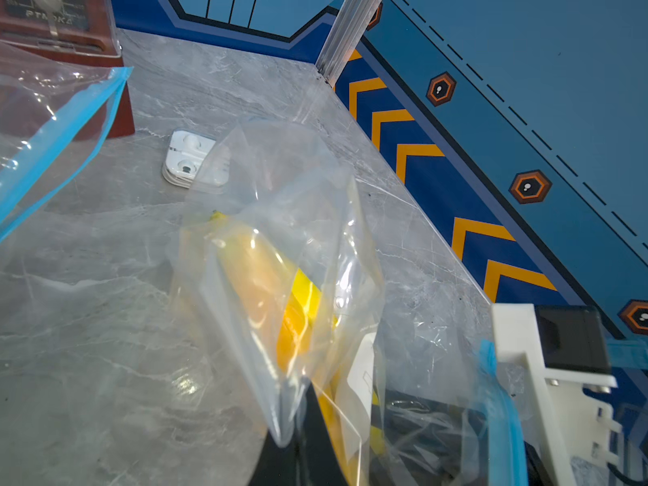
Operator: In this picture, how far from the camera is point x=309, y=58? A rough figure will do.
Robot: around 0.56 m
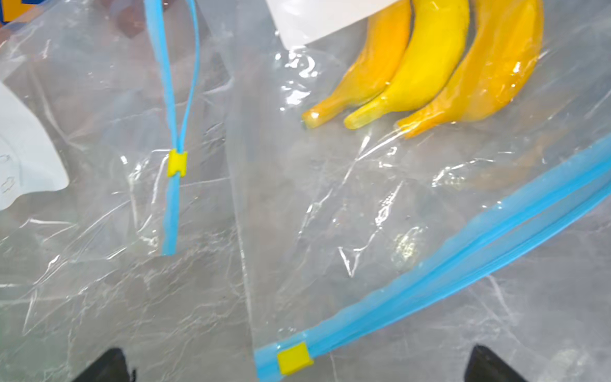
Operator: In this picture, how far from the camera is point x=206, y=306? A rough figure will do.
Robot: around 0.22 m
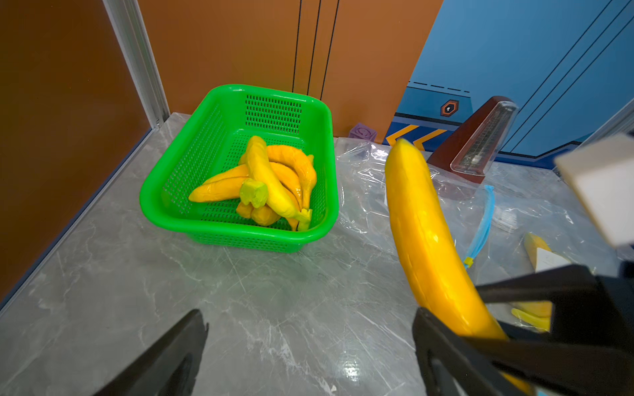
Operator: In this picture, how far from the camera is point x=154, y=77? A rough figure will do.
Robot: around 0.51 m
